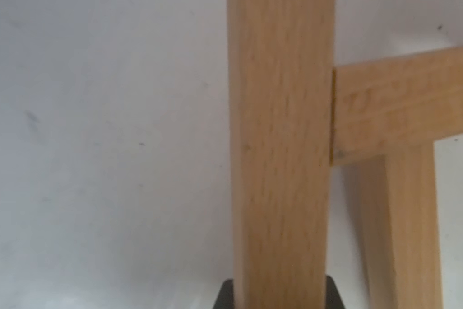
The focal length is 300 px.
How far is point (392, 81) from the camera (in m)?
0.071
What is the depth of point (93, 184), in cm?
10.2
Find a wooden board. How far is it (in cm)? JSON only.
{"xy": [396, 177], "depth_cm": 9.4}
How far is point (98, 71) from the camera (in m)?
0.100
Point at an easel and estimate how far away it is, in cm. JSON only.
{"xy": [315, 115], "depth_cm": 6.4}
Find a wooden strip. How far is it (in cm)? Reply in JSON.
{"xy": [420, 98], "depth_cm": 7.3}
